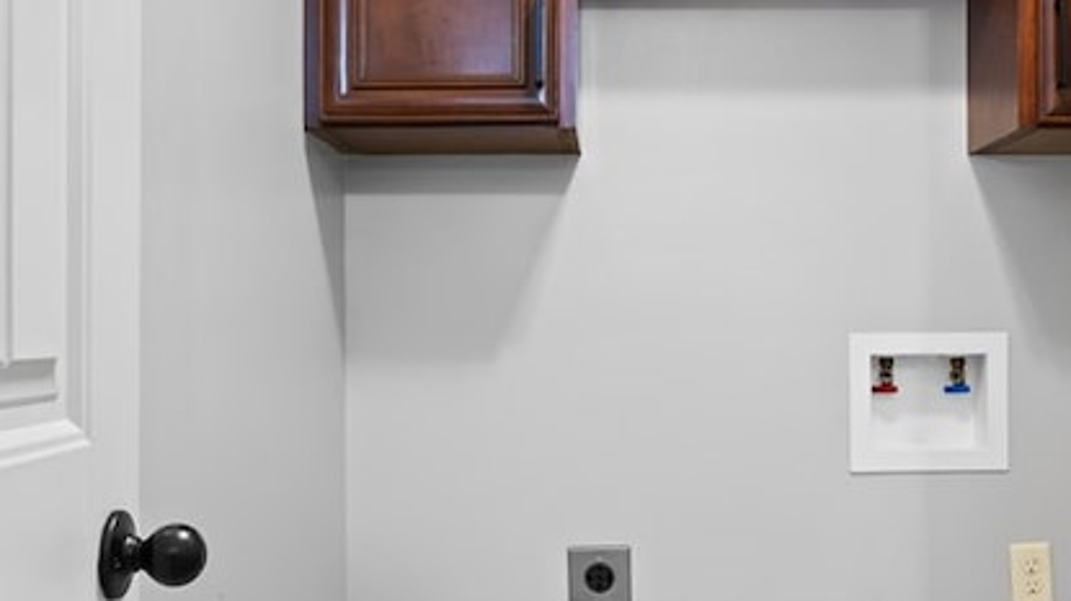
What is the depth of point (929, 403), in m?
2.762
